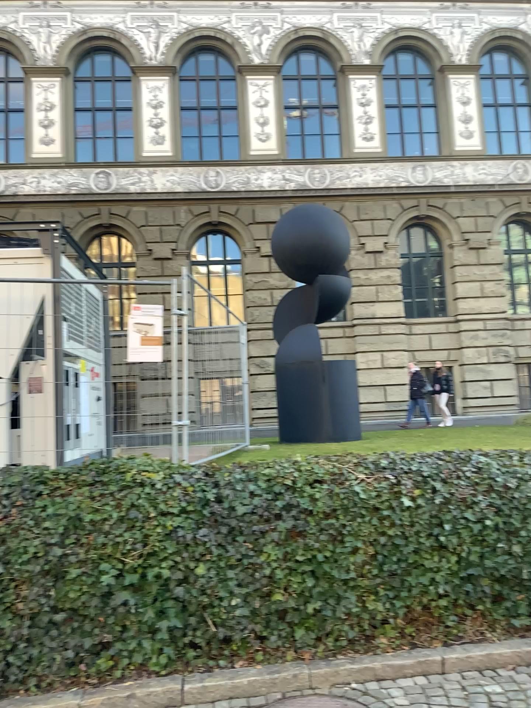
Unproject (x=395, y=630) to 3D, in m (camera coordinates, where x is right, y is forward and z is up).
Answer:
(0.86, 3.85, -1.86)

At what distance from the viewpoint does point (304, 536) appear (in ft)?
12.6

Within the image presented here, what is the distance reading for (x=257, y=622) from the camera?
12.4 ft

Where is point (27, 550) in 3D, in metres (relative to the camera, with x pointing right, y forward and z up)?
(-1.48, 3.67, -1.28)

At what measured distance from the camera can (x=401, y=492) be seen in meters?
3.97

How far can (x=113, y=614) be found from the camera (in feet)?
12.1

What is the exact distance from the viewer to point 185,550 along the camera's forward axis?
3.77 meters

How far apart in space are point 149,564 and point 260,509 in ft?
2.57

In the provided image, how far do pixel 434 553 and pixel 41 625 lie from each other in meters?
2.54

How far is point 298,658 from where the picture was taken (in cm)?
368

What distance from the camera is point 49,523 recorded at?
12.4 feet

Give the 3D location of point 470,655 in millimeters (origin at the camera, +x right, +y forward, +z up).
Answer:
(1272, 3633, -1911)

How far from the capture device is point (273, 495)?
12.9 ft

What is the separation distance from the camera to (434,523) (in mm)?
3943

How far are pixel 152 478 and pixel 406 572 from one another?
1802 millimetres
